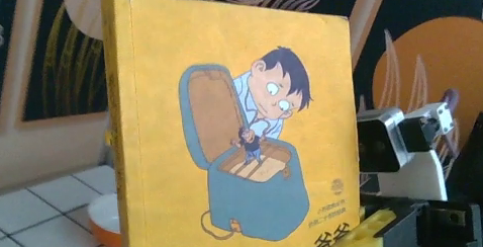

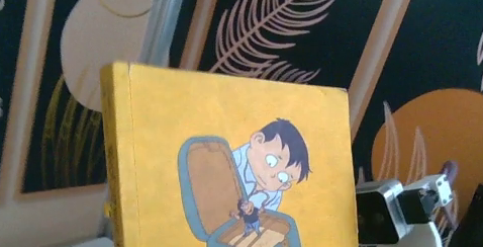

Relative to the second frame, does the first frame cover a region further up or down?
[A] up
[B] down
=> [B]
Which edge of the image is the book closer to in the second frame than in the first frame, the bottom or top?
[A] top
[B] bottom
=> [B]
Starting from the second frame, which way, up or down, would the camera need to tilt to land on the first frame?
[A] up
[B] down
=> [B]
